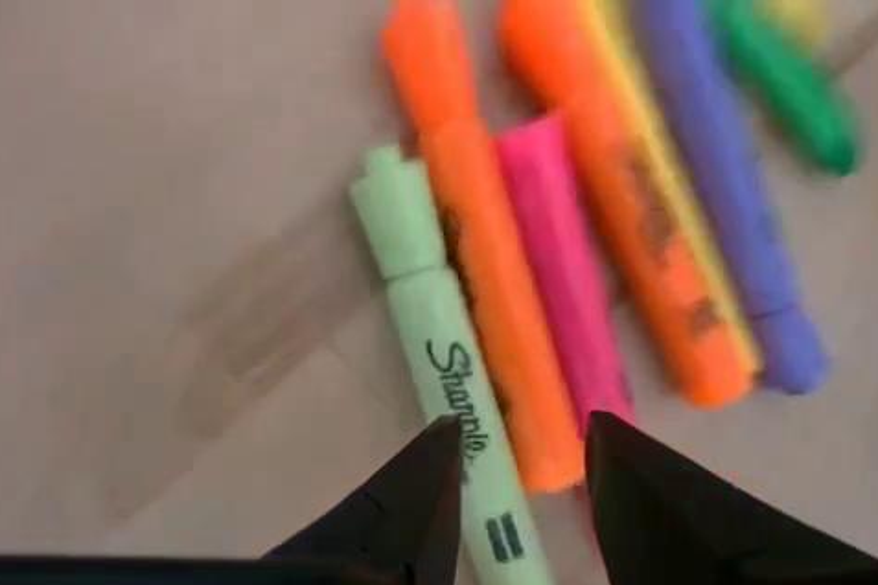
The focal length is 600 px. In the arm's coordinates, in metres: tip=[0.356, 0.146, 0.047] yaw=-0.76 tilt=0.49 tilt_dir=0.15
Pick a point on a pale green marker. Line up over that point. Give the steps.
Pale green marker: at (439, 344)
Where the gripper would land: (439, 407)
Gap right in the image ≈ -0.005 m
Gap up in the image ≈ 0.016 m
Image right, in the arm's axes = (cos(yaw), sin(yaw)) = (cos(-0.76), sin(-0.76)) = (0.725, -0.689)
Image up, in the arm's axes = (-sin(yaw), cos(yaw)) = (0.689, 0.725)
Move = gap right × image right + gap up × image up = -0.005 × (0.725, -0.689) + 0.016 × (0.689, 0.725) = (0.007, 0.015) m
Goal = tip + move = (0.356, 0.146) + (0.007, 0.015) = (0.363, 0.161) m
Length of the move = √(0.007² + 0.015²) = 0.017 m
Already lined up (within 0.02 m)? 0.017 < 0.02, so yes
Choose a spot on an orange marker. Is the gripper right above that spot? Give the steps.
Orange marker: at (505, 304)
Where the gripper would land: (439, 407)
Gap right in the image ≈ 0.012 m
Gap up in the image ≈ 0.027 m
Image right, in the arm's axes = (cos(yaw), sin(yaw)) = (cos(-0.76), sin(-0.76)) = (0.725, -0.689)
Image up, in the arm's axes = (-sin(yaw), cos(yaw)) = (0.689, 0.725)
Move = gap right × image right + gap up × image up = 0.012 × (0.725, -0.689) + 0.027 × (0.689, 0.725) = (0.027, 0.011) m
Goal = tip + move = (0.356, 0.146) + (0.027, 0.011) = (0.383, 0.157) m
Length of the move = √(0.027² + 0.011²) = 0.029 m
Lined up (within 0.02 m)? 0.029 ≥ 0.02, so no
